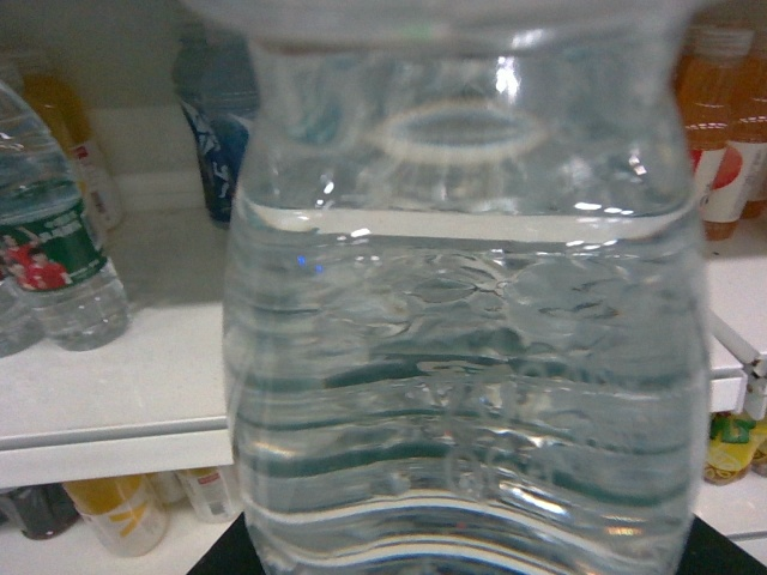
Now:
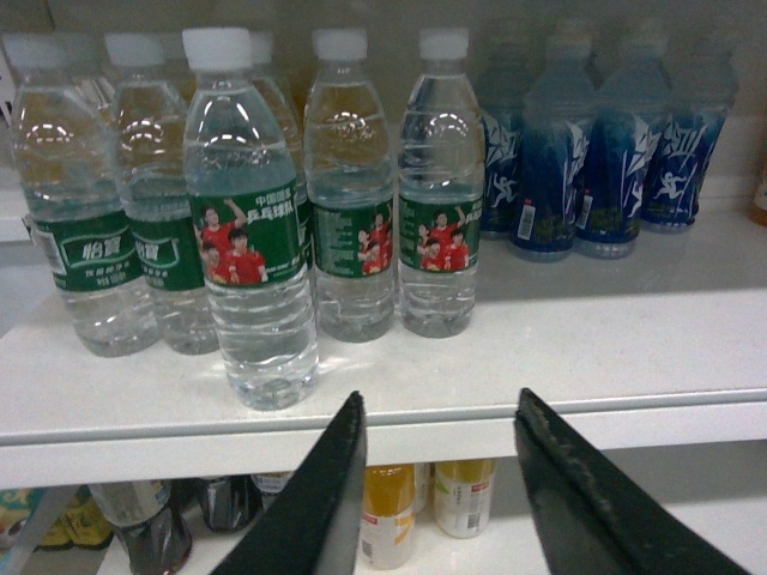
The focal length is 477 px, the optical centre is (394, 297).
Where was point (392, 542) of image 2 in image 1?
[118, 534]
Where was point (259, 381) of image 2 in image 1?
out of view
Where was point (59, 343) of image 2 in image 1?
out of view
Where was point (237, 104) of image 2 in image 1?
out of view
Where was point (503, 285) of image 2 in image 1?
[200, 285]
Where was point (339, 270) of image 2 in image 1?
out of view
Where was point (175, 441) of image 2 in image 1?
out of view
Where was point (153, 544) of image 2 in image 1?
out of view
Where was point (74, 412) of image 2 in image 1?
out of view
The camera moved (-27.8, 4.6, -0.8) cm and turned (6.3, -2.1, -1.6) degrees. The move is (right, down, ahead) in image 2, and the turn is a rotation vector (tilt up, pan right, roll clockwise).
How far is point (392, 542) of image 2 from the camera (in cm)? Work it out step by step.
Same point in image 1: (118, 534)
Lens distortion: small
Without the rotation = (118, 534) rotated by (-6.3, 2.1, 1.6) degrees = (117, 589)
Parallax in x = 117 - 392 = -275 px
Pixels from centre = 117 - 394 = -277 px
Depth = (focal length × move right - pixels from centre × move ahead) / parallax = (477 × (-27.8) - (-277) × (-0.8)) / (-275) = (-13260.6 - 221.6) / (-275) = -13482.2 / (-275) = 49.0 cm
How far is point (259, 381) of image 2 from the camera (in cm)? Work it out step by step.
Same point in image 1: out of view, so can't triangulate
Depth by eye ≈ 30.6 cm
